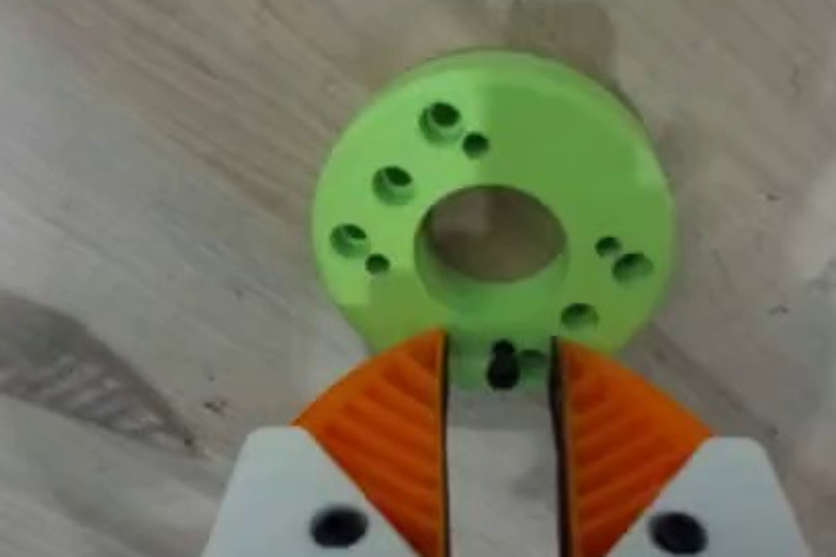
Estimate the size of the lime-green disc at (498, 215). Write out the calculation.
True size ≈ 8.7 cm
Endpoints: (329, 288), (653, 150)
Apparent size = sqrt((653 - 329)^2 + (288 - 150)^2) = 352 px
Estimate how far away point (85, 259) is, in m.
0.21
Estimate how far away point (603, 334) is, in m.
0.19
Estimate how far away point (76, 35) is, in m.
0.18
